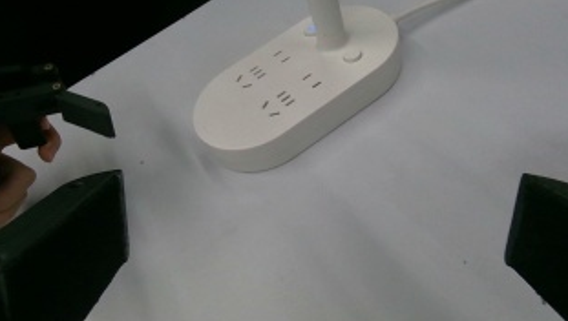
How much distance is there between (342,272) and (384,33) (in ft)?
0.60

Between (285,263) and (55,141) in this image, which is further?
(55,141)

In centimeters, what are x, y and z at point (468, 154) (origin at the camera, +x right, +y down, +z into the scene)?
(11.9, -0.4, 25.9)

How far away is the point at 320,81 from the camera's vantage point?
0.970ft

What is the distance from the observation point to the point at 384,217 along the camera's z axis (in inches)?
9.86

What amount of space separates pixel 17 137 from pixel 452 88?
0.32 m

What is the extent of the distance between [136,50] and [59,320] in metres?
0.45

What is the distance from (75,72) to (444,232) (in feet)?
1.61

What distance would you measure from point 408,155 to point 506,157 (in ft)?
0.19

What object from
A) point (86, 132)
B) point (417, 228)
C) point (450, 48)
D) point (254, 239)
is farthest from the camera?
point (86, 132)

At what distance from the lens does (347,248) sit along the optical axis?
245mm

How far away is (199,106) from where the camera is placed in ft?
1.05

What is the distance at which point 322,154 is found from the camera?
0.29 m

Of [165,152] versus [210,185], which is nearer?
[210,185]

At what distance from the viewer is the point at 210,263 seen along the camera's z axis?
26.8 cm

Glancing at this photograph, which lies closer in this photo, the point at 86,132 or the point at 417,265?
the point at 417,265

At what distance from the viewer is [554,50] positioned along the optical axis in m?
0.29

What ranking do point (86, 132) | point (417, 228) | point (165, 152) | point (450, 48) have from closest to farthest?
point (417, 228) < point (450, 48) < point (165, 152) < point (86, 132)

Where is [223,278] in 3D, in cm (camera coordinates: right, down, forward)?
(-3.9, 7.6, 25.8)

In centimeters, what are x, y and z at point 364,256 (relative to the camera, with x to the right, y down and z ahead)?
(4.8, 5.7, 23.9)

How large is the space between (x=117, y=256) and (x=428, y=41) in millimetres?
315

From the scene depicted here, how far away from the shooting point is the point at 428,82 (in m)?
0.30

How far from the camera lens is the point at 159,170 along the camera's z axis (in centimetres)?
33.5
